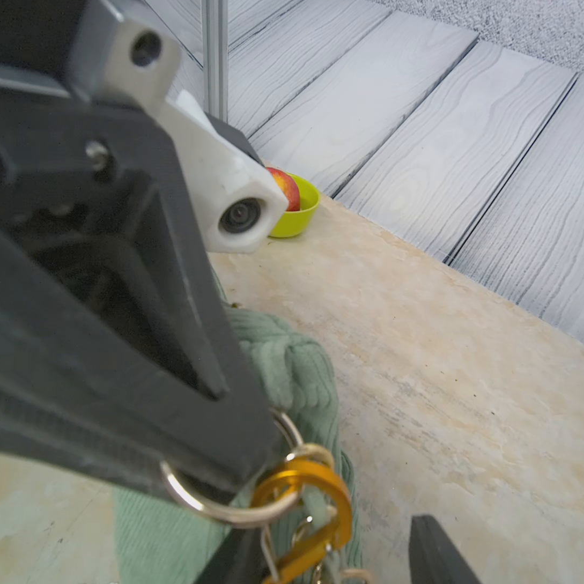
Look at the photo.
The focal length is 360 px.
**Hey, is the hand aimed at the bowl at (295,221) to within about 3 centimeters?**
nope

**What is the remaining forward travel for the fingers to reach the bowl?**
around 37.6 centimeters

